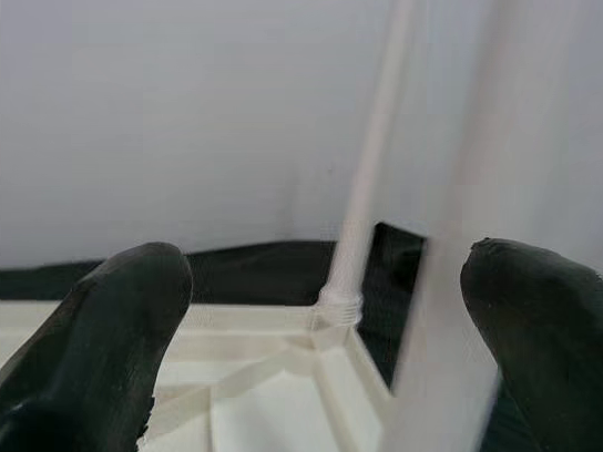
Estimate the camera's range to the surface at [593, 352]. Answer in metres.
0.064 m.
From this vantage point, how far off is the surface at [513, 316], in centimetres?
8.4 cm.
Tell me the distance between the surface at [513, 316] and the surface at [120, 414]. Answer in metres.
0.070 m.
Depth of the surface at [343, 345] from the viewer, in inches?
19.5 in.
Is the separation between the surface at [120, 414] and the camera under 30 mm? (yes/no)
No.
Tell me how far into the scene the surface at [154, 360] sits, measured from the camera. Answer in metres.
0.082 m.
